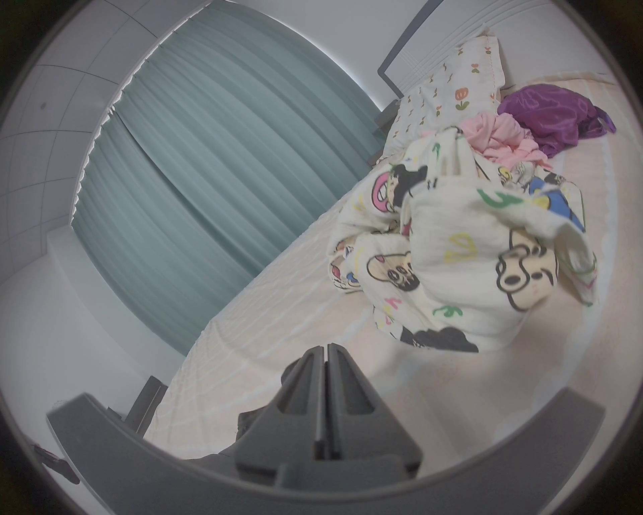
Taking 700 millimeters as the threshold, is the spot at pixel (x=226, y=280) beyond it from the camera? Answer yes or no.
yes
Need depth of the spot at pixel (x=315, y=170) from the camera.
1183 millimeters
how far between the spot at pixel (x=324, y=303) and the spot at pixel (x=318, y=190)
1127 millimeters
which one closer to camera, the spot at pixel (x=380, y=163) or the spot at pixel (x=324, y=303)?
the spot at pixel (x=324, y=303)
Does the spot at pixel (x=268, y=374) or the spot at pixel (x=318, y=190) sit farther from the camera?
the spot at pixel (x=318, y=190)
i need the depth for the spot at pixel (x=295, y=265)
561 millimeters
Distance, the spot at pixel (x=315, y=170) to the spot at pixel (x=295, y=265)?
909 millimeters
